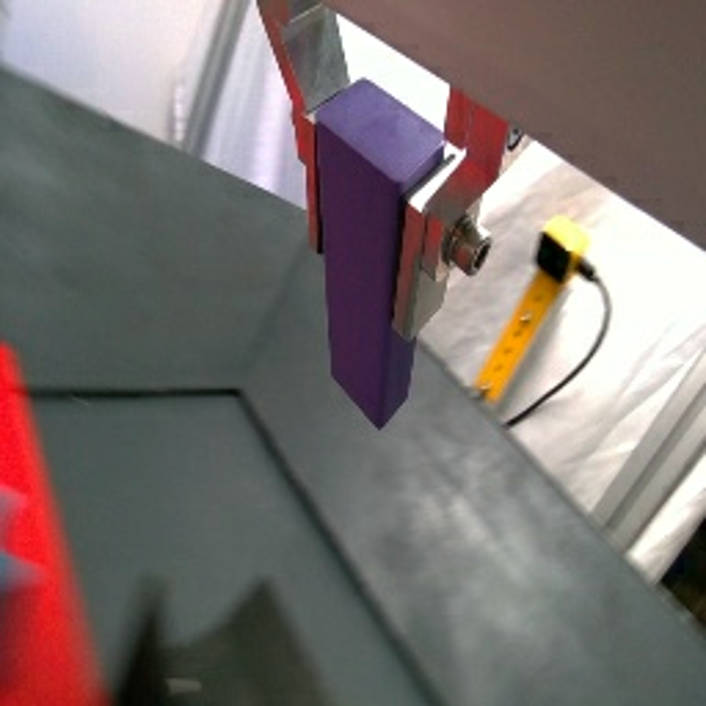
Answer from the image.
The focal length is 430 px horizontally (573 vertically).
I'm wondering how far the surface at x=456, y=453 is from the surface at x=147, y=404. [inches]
Best guess: 12.8 inches.
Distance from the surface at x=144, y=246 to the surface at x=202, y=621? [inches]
11.2 inches or so.
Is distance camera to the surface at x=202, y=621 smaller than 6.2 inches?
No
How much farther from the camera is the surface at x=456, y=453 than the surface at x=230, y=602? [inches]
Around 5.2 inches, I think.
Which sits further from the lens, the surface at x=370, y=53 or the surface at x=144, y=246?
The surface at x=370, y=53 lies farther out.
